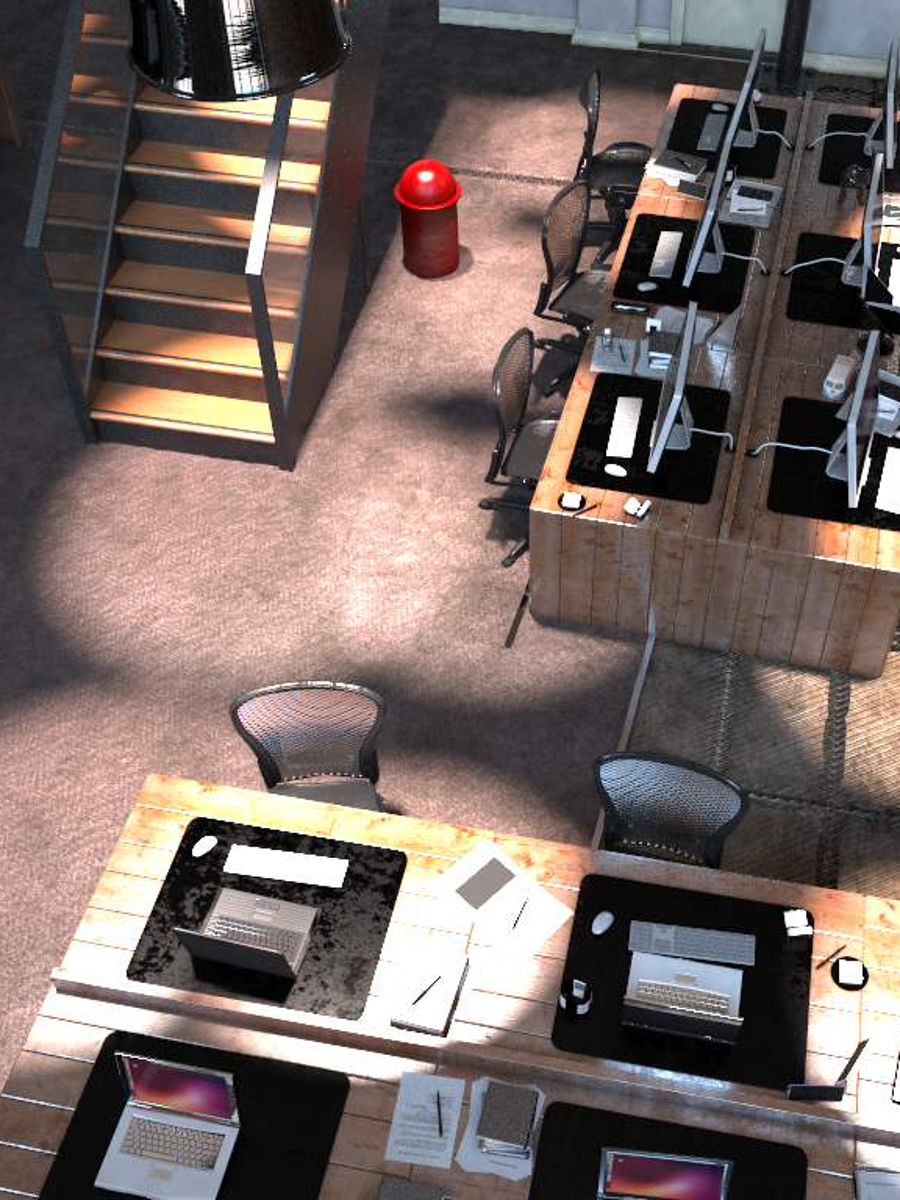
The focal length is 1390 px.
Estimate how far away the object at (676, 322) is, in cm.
731.7
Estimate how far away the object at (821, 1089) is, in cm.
453.6
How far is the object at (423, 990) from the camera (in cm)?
475.8
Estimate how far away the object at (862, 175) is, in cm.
802.2
